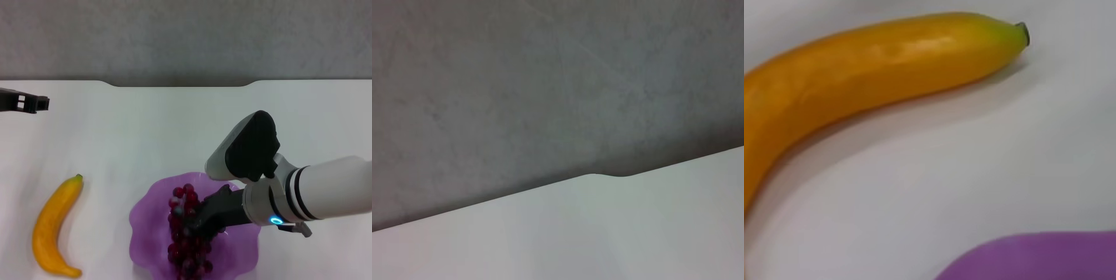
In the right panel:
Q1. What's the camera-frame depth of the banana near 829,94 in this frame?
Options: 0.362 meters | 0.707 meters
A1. 0.362 meters

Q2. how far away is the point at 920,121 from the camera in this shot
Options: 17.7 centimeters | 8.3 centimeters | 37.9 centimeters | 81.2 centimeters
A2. 37.9 centimeters

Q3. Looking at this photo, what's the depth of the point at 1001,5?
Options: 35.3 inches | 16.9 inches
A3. 16.9 inches

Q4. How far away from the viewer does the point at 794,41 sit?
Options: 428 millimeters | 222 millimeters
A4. 428 millimeters

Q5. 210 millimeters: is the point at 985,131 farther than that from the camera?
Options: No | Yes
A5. Yes

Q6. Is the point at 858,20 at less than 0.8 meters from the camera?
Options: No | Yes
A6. Yes

